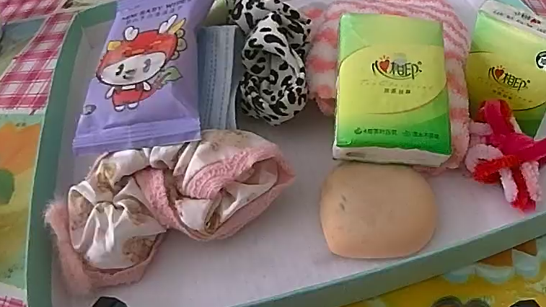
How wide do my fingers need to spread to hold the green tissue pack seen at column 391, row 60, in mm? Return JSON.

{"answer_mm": 47}

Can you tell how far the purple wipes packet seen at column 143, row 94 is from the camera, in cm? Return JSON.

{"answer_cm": 17.2}

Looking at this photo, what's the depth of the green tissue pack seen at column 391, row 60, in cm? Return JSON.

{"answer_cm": 18.0}

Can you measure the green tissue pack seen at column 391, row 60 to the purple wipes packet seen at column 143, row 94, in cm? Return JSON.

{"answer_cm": 10.4}

